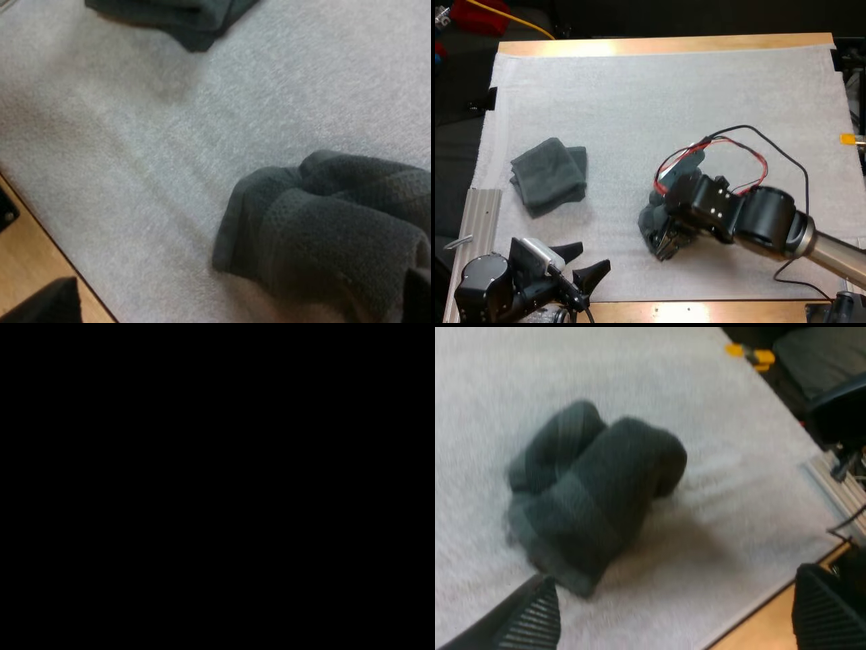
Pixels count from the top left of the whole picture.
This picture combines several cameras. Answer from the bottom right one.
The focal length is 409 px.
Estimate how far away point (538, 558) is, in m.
0.363
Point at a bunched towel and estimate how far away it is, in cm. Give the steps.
Pixel: (593, 499)
Edge pixels: (527, 558), (637, 419)
Size in the image = √((637 − 527)² + (558 − 419)²) = 177 px
Physical size ≈ 15.9 cm
Depth = focal length × physical size / size in the image = 409 × 15.9 / 177 = 36.7 cm
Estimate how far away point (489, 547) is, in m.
0.358
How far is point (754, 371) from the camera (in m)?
0.743
